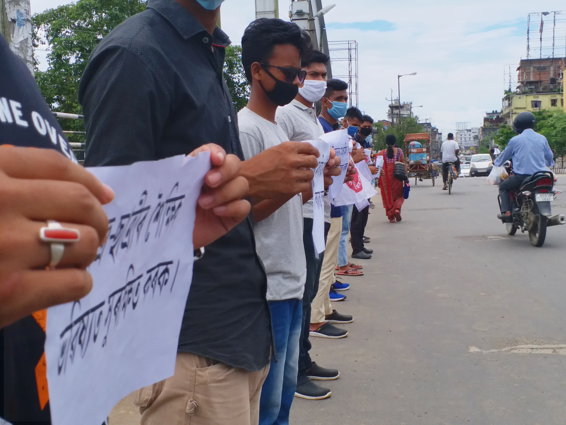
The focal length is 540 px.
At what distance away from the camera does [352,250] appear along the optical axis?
822cm

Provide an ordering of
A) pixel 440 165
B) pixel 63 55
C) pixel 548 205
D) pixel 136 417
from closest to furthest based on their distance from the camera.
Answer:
pixel 136 417 < pixel 548 205 < pixel 63 55 < pixel 440 165

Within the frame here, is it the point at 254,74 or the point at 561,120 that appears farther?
the point at 561,120

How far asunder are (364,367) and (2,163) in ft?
11.9

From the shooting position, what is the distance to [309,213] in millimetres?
3143

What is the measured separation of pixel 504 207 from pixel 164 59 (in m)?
8.12

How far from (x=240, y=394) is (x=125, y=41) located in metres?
1.02

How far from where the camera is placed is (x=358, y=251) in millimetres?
7770

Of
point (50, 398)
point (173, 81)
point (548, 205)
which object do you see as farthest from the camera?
point (548, 205)

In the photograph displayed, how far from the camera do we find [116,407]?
312cm

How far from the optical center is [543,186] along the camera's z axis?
7.73 metres

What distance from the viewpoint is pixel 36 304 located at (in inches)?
23.0

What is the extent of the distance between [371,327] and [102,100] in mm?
3875

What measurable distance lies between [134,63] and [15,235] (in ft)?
2.68

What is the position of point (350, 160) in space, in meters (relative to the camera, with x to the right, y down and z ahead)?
(0.52, -0.40, 4.16)

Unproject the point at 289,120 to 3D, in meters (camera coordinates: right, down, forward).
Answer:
(0.04, -0.54, 3.19)

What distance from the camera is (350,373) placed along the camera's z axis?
379cm

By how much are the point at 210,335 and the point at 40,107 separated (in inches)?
33.1

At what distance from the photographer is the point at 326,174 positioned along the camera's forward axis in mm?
2676

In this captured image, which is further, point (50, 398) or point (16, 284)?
point (50, 398)

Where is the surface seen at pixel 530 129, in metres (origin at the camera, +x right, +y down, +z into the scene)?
(3.75, -1.26, 8.23)

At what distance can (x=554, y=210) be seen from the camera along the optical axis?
11102 millimetres

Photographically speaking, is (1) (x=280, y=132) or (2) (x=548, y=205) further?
(2) (x=548, y=205)
